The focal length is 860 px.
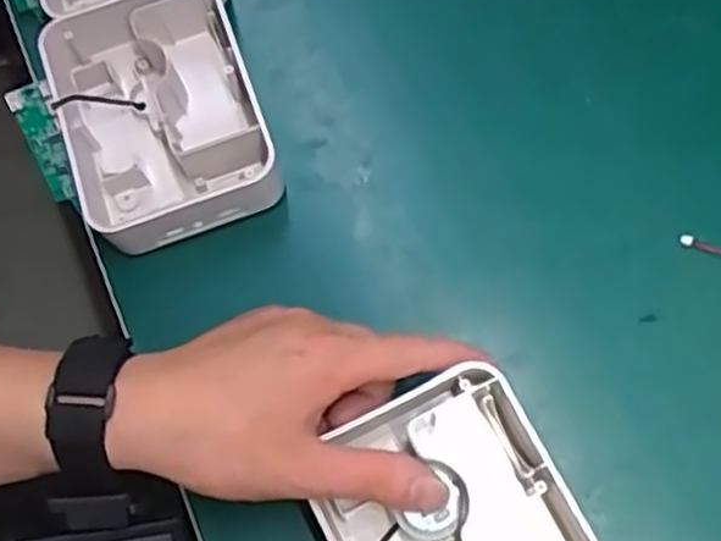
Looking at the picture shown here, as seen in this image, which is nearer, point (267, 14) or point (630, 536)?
point (630, 536)

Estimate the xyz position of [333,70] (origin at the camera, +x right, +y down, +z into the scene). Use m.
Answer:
(-0.015, -0.111, 0.476)

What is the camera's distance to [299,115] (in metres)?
0.469

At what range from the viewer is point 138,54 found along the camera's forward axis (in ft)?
1.584

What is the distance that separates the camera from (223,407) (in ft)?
1.113

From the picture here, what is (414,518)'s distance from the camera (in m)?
0.361

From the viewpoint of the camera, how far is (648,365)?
0.416 metres

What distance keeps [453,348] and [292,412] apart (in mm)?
82

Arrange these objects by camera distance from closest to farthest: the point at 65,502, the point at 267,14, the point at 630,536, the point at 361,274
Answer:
1. the point at 65,502
2. the point at 630,536
3. the point at 361,274
4. the point at 267,14

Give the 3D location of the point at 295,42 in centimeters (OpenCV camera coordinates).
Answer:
(-3.7, -12.9, 48.4)

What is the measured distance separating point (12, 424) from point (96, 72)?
21.2 centimetres

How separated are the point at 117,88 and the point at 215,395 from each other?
20.6 centimetres

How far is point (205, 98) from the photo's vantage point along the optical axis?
0.470m

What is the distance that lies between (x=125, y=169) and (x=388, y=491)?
22.1cm

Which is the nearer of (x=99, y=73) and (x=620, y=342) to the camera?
(x=620, y=342)

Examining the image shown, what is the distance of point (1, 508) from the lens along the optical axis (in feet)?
1.176

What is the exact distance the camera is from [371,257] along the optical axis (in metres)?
0.441

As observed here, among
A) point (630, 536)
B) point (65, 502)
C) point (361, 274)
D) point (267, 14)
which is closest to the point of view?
point (65, 502)

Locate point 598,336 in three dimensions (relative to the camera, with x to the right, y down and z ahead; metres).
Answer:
(0.116, 0.032, 0.422)

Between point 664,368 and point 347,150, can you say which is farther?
point 347,150

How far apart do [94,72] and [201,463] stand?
0.238 m

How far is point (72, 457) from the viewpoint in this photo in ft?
1.103

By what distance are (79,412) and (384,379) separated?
127 millimetres
